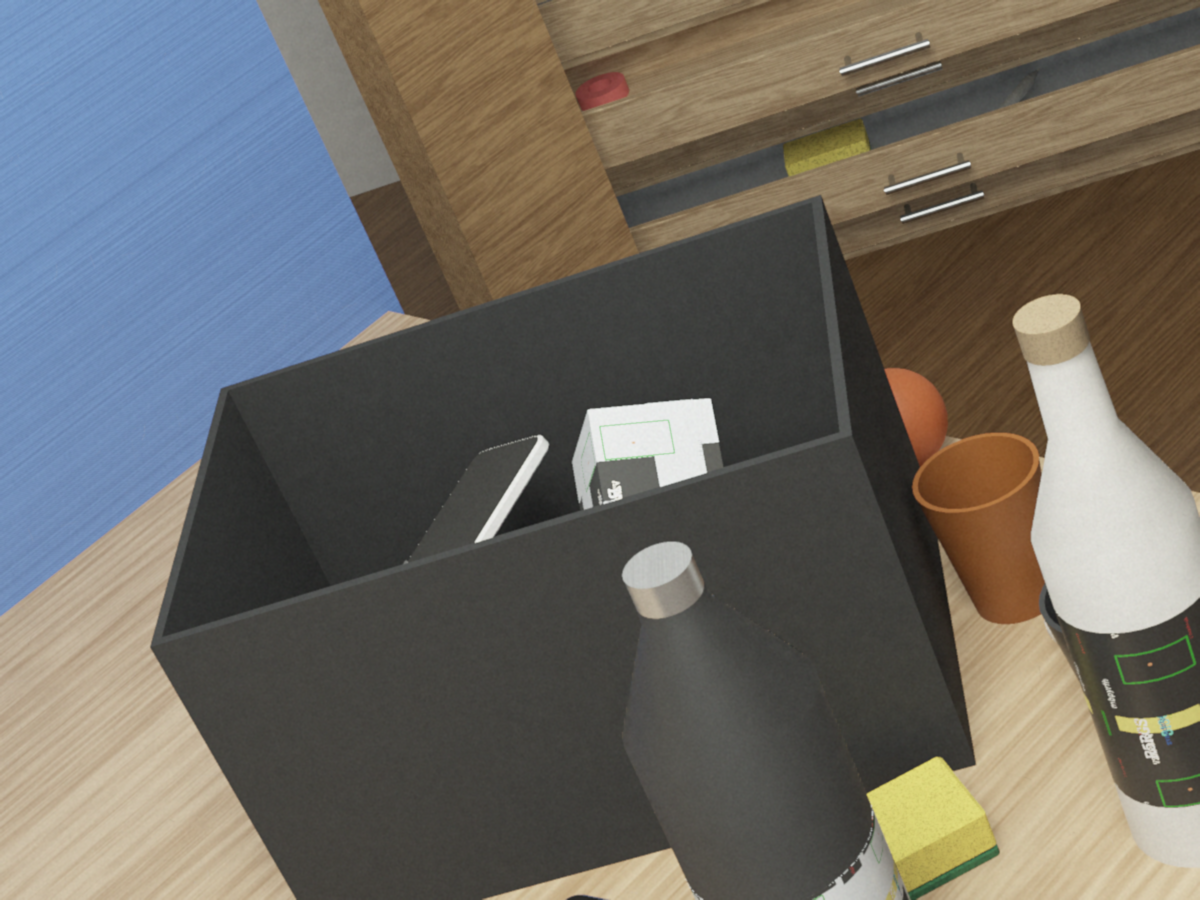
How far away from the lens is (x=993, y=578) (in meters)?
1.42

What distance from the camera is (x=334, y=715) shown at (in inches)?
52.83

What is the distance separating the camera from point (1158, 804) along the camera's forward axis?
3.997ft

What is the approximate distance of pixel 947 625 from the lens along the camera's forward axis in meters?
1.43

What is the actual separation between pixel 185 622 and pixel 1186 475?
4.917ft

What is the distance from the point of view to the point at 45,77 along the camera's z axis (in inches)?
71.78

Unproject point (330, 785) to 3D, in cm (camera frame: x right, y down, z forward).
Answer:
(-14.5, 18.0, 136.7)

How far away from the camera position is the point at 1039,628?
1.43 meters

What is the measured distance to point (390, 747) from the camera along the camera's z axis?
1353mm

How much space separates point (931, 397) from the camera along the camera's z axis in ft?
5.15

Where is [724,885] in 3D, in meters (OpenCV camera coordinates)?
(0.053, 0.185, 1.085)

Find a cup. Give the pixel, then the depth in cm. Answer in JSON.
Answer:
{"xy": [990, 529], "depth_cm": 139.4}

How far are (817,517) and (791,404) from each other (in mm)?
269

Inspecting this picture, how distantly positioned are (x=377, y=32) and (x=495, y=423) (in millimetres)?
1246

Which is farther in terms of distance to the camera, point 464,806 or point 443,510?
point 443,510

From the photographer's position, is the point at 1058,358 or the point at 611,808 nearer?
the point at 1058,358

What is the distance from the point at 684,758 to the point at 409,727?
32.5 centimetres
